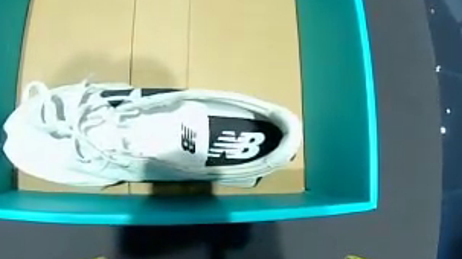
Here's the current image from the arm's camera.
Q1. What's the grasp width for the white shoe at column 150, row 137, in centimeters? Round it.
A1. 8

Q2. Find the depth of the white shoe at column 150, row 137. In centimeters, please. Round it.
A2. 27

